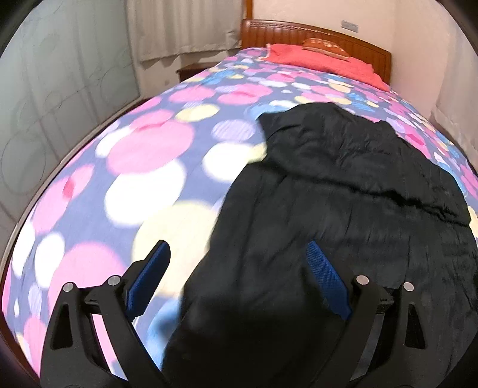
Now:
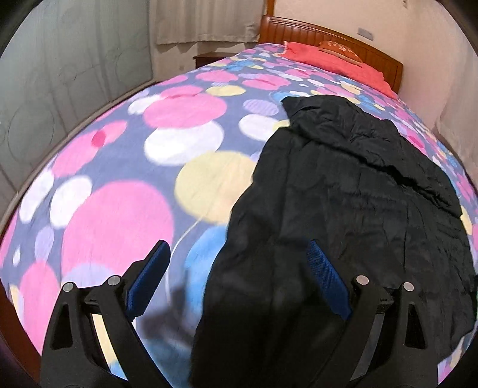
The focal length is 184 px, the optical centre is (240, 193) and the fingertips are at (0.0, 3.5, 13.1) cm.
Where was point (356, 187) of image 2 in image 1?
[345, 232]
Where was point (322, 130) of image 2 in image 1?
[304, 155]
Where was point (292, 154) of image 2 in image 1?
[260, 202]
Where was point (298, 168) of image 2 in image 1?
[267, 224]
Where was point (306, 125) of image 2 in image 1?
[282, 153]
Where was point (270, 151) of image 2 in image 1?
[232, 203]
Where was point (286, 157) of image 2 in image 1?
[252, 211]
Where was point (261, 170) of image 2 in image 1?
[216, 236]
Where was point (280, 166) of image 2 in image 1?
[243, 226]
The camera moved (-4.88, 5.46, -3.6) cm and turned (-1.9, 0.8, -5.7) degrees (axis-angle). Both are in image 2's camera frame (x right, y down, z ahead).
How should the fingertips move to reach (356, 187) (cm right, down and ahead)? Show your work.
Same point in image 1: (345, 232)
Lens distortion: too large to triangulate
Depth by eye ≈ 18.3 cm
Right of the camera ≈ 13.5 cm
Down from the camera ≈ -0.7 cm
From the fingertips = (right, down, depth) - fingertips = (13.5, -0.7, 18.3) - (0.0, 3.5, 13.1) = (13.5, -4.2, 5.2) cm
Between the fingers? no
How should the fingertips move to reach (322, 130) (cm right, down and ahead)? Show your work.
Same point in image 1: (304, 155)
Lens distortion: too large to triangulate
Depth by eye ≈ 26.1 cm
Right of the camera ≈ 13.2 cm
Down from the camera ≈ -10.1 cm
From the fingertips = (right, down, depth) - fingertips = (13.2, -10.1, 26.1) - (0.0, 3.5, 13.1) = (13.2, -13.6, 13.0) cm
Between the fingers? no
